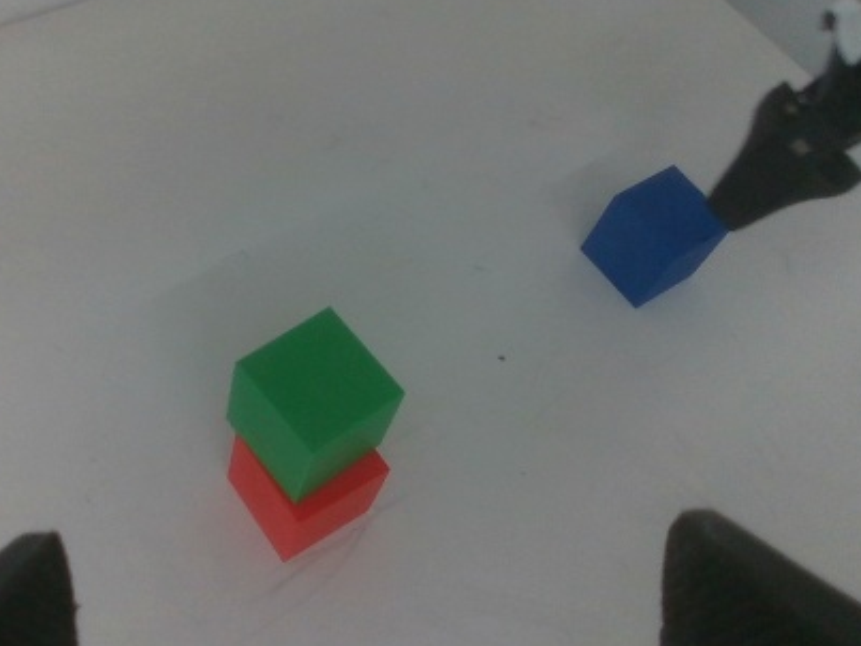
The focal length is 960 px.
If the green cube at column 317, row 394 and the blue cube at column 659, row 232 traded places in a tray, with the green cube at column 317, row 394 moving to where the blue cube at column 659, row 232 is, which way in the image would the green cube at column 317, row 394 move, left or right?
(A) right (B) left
(A)
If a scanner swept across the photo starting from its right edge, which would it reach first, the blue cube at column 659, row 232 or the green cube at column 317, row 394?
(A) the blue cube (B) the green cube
(A)
